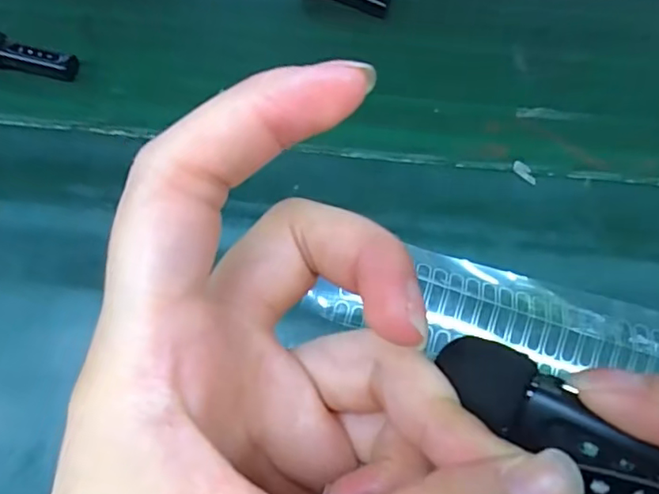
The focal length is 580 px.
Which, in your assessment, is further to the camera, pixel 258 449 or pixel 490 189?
pixel 490 189

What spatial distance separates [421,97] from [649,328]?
0.623ft

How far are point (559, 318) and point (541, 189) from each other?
80mm

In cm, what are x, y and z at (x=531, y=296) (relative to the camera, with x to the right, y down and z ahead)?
(10.5, 2.6, 30.3)

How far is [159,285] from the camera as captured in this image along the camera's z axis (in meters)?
0.092

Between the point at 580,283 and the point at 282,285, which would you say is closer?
the point at 282,285

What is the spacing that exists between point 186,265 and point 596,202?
0.297 meters

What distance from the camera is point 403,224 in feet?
1.078

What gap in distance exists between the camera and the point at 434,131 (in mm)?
364

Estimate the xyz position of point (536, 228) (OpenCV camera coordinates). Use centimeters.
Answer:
(11.6, -1.1, 32.6)

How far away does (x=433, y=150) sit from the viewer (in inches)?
14.08

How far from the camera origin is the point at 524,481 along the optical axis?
0.290ft

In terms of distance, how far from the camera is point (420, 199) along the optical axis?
0.337m

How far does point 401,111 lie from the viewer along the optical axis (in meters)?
0.369

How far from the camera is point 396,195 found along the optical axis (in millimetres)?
337

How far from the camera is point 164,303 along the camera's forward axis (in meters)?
0.091

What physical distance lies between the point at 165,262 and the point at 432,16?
36.1 centimetres

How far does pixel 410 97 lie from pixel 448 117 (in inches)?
1.09

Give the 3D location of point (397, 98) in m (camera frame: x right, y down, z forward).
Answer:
(0.043, -0.094, 0.372)

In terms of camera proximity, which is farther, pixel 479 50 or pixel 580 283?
pixel 479 50

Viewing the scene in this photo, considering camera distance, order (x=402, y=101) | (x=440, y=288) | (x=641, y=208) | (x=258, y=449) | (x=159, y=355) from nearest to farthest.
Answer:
(x=159, y=355) < (x=258, y=449) < (x=440, y=288) < (x=641, y=208) < (x=402, y=101)

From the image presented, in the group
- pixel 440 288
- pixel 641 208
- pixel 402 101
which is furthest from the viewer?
pixel 402 101

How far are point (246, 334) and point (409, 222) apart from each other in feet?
0.760
